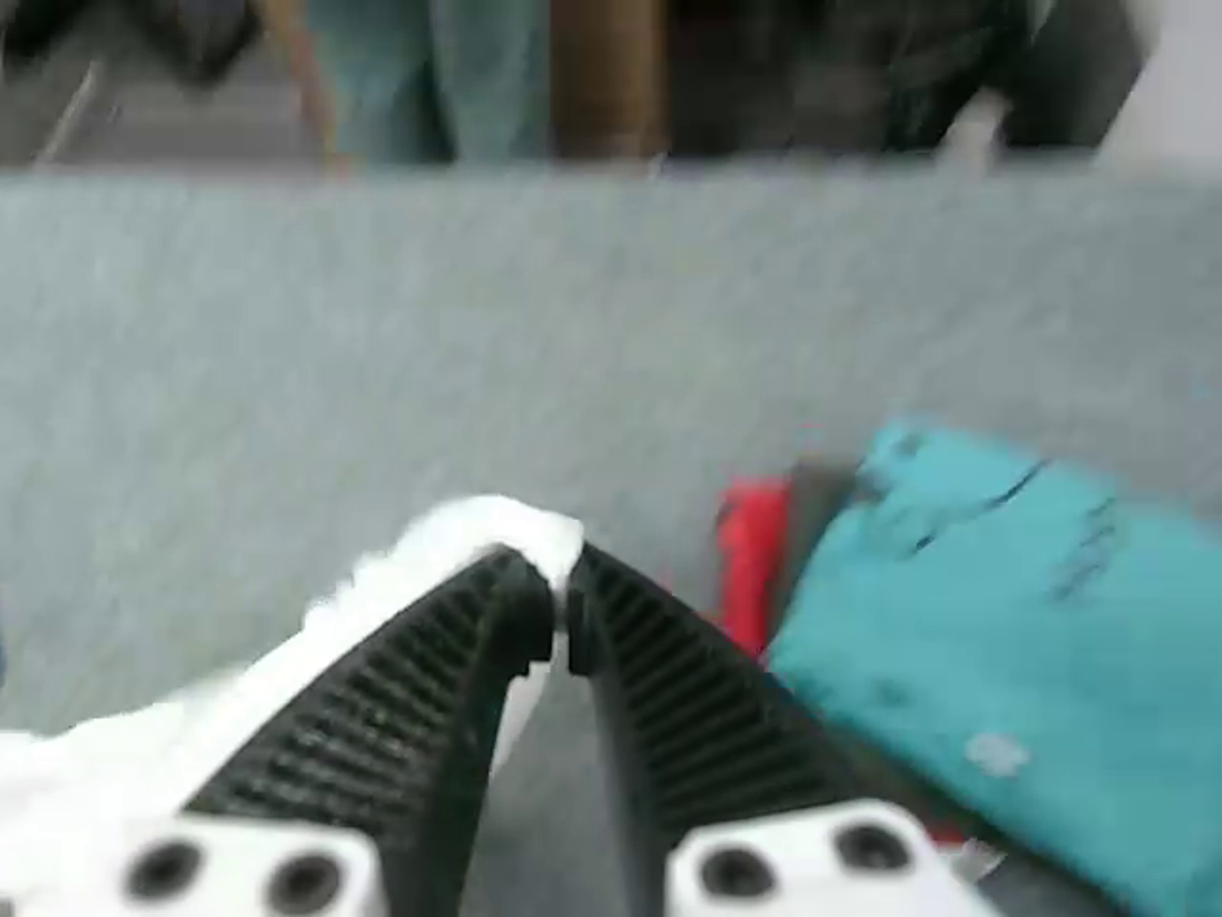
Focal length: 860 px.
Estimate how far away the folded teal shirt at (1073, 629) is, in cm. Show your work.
Physical span ≈ 13.3 cm
Edge pixels: (973, 808), (1144, 503)
Span in pixels = √((1144 - 973)² + (808 - 503)²) = 350 px
Distance from the camera = focal length × physical span / span in pixels = 860 × 13.3 / 350 = 32.7 cm
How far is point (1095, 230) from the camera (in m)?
0.457
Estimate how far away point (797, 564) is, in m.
0.364
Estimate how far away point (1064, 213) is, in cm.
46.5
